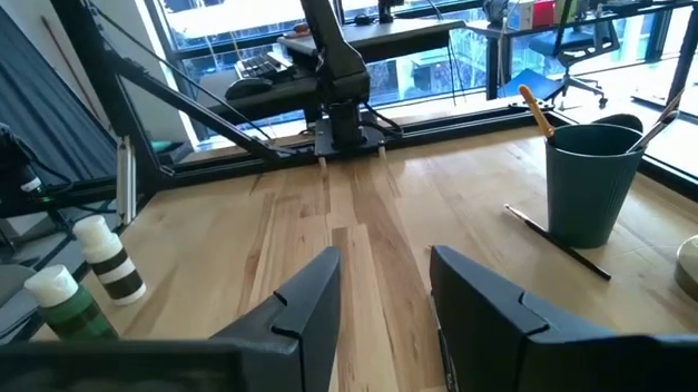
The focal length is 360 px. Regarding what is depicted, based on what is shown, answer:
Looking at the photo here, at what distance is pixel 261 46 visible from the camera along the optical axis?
3.417m

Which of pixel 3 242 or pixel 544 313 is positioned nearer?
pixel 544 313

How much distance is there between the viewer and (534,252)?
0.362 m

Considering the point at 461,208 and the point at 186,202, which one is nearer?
the point at 461,208

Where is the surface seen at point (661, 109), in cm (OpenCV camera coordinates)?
(235.7, -65.0, 262.5)

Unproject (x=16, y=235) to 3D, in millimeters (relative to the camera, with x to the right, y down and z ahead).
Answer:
(-2205, 262, 2418)

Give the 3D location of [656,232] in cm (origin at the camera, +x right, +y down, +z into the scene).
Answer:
(31.4, 3.7, 35.6)

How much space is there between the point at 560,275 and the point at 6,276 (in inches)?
26.94

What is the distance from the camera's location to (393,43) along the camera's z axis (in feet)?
3.296

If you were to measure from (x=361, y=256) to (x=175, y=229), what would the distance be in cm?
29.1

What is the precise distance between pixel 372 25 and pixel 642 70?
349.1 centimetres

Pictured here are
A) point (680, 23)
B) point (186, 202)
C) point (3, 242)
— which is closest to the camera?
point (186, 202)

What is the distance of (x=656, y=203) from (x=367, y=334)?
1.188 feet

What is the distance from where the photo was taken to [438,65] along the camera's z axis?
3560 millimetres

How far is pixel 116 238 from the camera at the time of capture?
0.377 metres

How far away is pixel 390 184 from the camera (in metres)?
0.542

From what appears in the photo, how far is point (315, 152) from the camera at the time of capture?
637 millimetres

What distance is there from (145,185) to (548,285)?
0.640m

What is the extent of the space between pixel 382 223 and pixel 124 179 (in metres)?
0.434

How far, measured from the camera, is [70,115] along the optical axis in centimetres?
270.5

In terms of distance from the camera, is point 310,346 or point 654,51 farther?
point 654,51

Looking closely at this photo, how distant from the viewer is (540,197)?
1.462 feet

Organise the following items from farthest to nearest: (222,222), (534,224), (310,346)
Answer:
1. (222,222)
2. (534,224)
3. (310,346)
